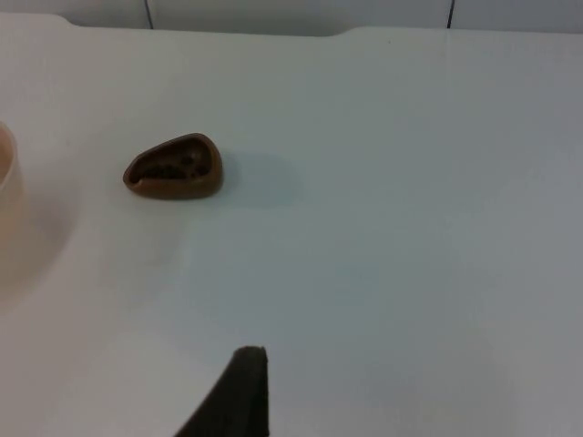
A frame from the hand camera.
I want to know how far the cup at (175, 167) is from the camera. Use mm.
531 mm or so.

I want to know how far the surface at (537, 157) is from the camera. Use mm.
554 mm or so.

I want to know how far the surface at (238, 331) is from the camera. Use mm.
440 mm or so.

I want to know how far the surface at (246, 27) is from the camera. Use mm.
750 mm or so.

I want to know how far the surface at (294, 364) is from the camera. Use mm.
420 mm or so.

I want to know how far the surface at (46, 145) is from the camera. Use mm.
595 mm or so.

